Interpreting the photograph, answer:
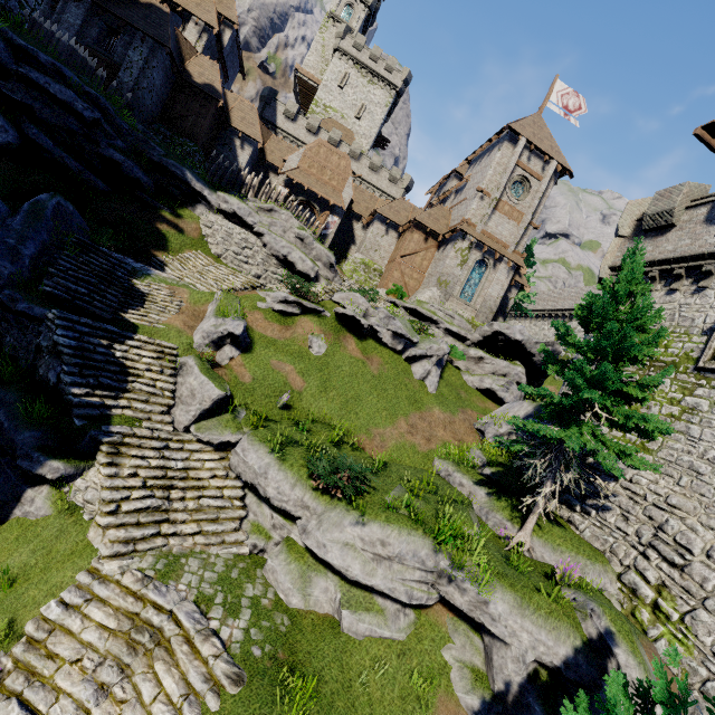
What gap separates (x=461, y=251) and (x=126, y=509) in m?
27.7

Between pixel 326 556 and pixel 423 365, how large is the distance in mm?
13588

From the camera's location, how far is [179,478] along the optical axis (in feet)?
35.1

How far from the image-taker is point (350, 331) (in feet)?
66.0

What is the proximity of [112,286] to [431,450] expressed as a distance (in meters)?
15.6

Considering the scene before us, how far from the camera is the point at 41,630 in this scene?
269 inches

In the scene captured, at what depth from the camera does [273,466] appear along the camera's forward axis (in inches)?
430

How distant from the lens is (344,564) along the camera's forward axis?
29.1 ft

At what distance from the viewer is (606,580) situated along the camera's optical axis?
10.9 m

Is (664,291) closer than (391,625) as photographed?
No

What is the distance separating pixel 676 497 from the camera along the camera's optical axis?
11.1m

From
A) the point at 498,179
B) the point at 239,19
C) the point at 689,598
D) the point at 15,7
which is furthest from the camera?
the point at 239,19

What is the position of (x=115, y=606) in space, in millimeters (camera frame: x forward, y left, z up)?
(7445, 5037, -5177)

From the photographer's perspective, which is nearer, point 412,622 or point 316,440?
point 412,622

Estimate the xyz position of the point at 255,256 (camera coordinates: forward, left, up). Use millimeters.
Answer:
(23766, 6795, 6721)

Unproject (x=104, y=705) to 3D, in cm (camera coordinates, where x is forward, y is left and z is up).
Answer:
(623, 441, -606)

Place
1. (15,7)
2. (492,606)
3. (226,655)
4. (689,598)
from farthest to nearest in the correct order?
(15,7), (689,598), (492,606), (226,655)

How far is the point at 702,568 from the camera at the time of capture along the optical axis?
9641 millimetres

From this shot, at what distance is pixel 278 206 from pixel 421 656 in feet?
89.0

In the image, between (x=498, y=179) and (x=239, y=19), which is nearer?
(x=498, y=179)

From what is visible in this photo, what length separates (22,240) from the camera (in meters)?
12.8

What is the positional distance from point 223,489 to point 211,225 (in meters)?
17.8

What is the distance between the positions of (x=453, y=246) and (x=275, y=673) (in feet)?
94.0
